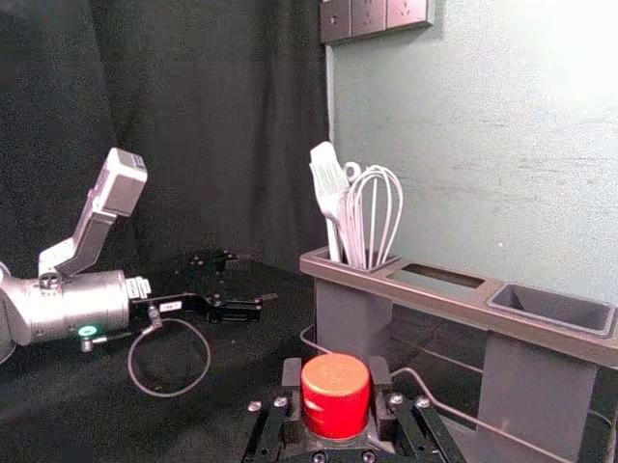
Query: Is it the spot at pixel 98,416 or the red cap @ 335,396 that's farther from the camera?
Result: spot at pixel 98,416
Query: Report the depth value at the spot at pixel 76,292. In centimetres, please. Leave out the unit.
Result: 34
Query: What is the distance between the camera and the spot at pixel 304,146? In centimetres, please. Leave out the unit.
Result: 95
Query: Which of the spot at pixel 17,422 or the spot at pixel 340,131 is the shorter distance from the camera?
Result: spot at pixel 17,422
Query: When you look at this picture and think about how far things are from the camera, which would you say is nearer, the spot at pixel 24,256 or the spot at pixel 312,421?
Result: spot at pixel 312,421
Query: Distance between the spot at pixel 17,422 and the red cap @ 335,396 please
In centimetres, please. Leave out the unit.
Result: 42
